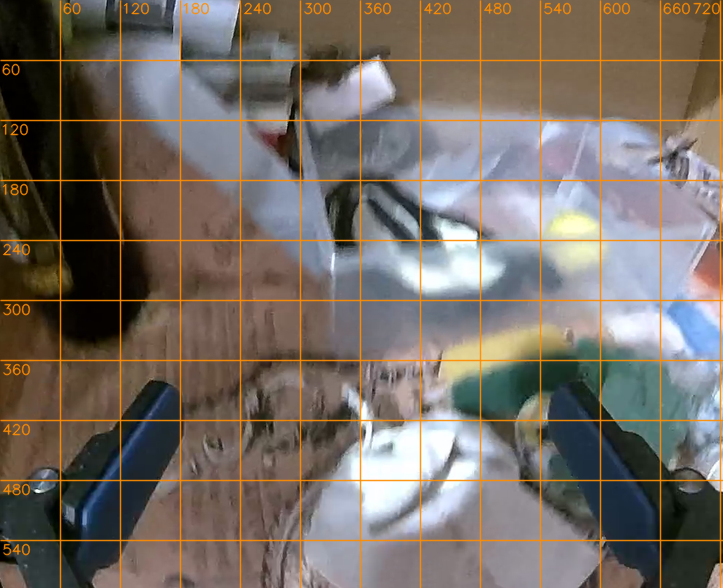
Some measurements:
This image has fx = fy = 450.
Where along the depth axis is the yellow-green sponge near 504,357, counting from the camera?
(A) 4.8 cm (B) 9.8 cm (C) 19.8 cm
C
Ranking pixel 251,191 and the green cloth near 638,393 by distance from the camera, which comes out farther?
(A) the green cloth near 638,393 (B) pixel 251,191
B
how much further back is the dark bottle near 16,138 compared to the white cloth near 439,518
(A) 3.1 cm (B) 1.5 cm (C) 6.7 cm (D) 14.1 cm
A
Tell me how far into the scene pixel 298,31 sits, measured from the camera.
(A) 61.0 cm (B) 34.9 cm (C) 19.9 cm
B
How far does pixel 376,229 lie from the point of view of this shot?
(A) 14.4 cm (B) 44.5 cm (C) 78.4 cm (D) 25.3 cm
D
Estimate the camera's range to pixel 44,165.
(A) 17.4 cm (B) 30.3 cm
A
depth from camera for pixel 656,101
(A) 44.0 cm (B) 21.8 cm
A
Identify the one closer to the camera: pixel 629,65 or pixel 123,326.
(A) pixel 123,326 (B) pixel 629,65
A
